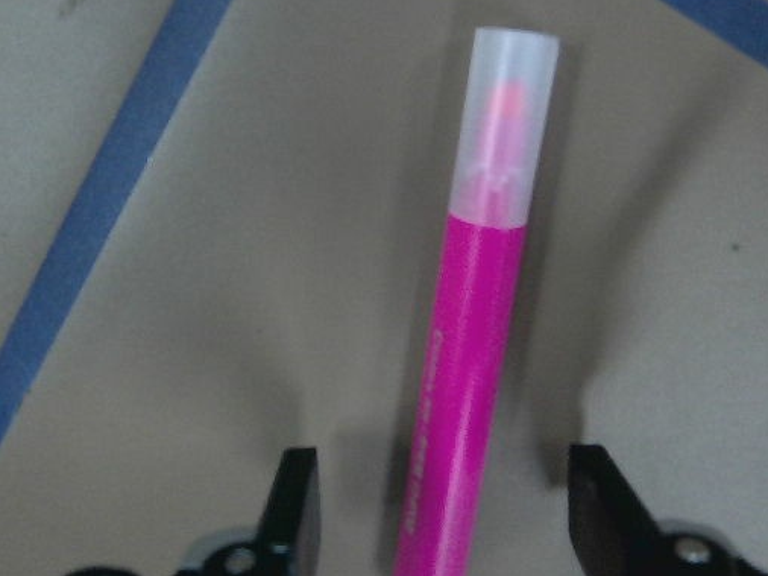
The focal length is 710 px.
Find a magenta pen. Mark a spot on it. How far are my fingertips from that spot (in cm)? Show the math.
Where the fingertips would meet: at (441, 484), depth ≈ 16.0 cm
Magenta pen: at (513, 63), depth ≈ 13.1 cm
Ahead = object depth − fingertip depth = 13.1 − 16.0 = -2.9 cm
Right of the fingertips ≈ 1.1 cm
Down from the fingertips ≈ -8.9 cm
Straight-line distance = √(ahead² + right² + down²) = √((-2.9)² + 1.1² + (-8.9)²) = 9.4 cm
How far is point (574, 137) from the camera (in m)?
0.14
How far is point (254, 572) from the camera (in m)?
0.11
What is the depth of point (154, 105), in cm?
14.5
